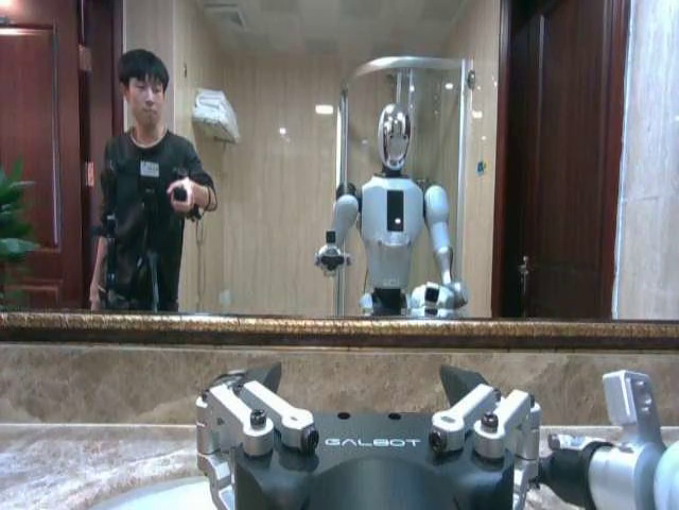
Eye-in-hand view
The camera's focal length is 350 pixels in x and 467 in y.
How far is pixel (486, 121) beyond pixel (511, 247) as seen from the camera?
0.36 meters
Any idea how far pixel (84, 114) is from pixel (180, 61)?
0.59 meters
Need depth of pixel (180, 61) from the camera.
2.15 meters
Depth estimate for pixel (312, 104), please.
3.06 meters
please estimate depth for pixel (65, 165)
1.87 meters
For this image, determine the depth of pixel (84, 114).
1.90 meters
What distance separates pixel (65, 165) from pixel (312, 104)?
1.84 meters
